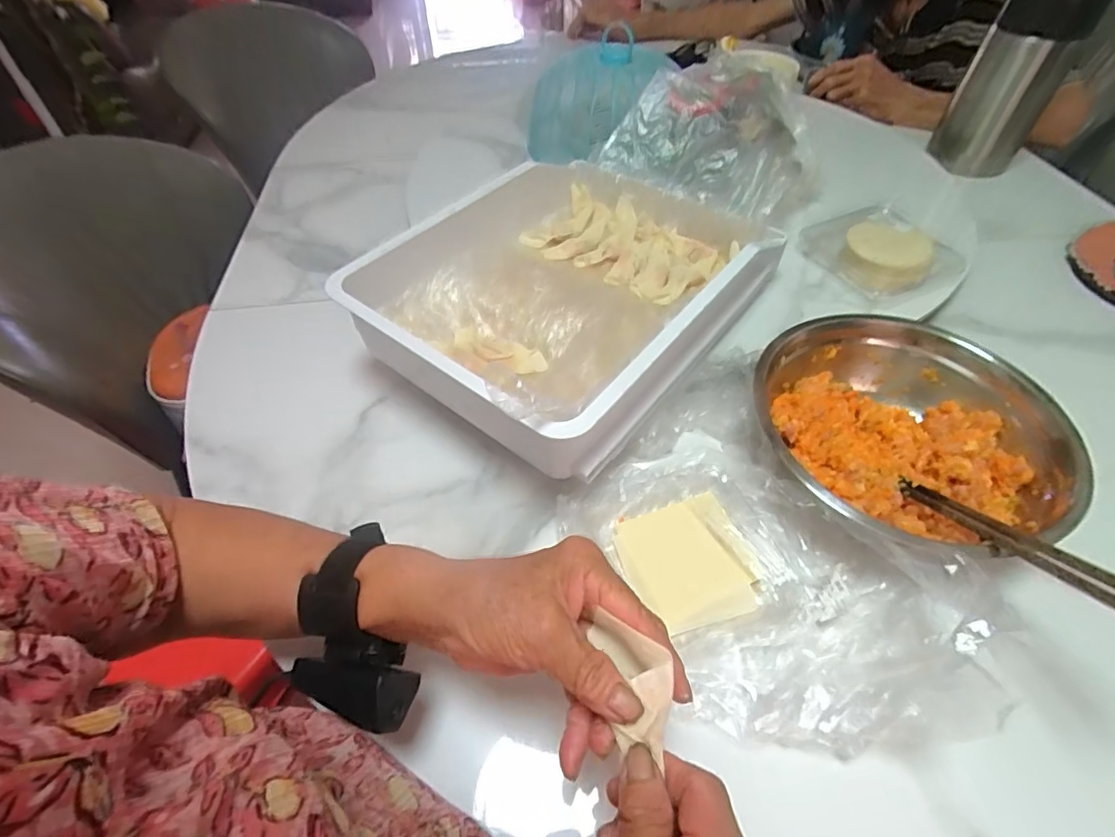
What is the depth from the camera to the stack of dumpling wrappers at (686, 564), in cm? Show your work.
Opposite edges: (628, 584), (748, 544)
Physical span across the line of sight ≈ 9.6 cm
Span in pixels = √((748 − 628)² + (584 − 544)²) = 126 px
Focal length ≈ 530 px
Distance from the camera = focal length × physical span / span in pixels = 530 × 9.6 / 126 = 40.4 cm
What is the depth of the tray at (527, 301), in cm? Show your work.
Opposite edges: (706, 205), (494, 440)
Physical span across the line of sight ≈ 30.5 cm
Span in pixels = √((706 − 494)² + (440 − 205)²) = 316 px
Distance from the camera = focal length × physical span / span in pixels = 530 × 30.5 / 316 = 51.2 cm
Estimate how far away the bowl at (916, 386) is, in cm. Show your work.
Opposite edges: (754, 368), (1093, 494)
Physical span across the line of sight ≈ 29.7 cm
Span in pixels = √((1093 − 754)² + (494 − 368)²) = 362 px
Distance from the camera = focal length × physical span / span in pixels = 530 × 29.7 / 362 = 43.5 cm
